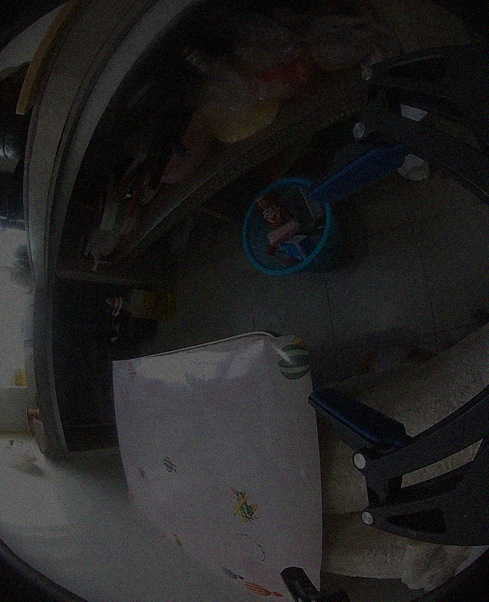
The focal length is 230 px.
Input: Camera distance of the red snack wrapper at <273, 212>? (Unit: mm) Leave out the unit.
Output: 543
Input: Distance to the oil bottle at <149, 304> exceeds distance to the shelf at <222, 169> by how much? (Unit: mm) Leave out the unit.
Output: 653
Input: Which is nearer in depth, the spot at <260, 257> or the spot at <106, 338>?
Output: spot at <260, 257>
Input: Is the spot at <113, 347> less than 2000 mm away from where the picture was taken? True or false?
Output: True
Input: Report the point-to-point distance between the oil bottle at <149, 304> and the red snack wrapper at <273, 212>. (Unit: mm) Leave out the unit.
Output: 857
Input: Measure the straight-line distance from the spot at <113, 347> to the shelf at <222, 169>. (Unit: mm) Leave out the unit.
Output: 1370
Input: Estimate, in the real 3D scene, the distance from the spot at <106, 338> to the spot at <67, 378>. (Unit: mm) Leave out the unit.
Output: 403
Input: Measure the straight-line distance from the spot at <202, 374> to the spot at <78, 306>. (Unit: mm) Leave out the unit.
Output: 1415
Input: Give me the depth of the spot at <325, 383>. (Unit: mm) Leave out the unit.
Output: 637
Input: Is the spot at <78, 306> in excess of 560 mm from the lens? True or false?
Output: True
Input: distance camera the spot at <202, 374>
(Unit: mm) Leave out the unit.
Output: 272
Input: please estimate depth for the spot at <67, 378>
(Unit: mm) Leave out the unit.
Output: 1081
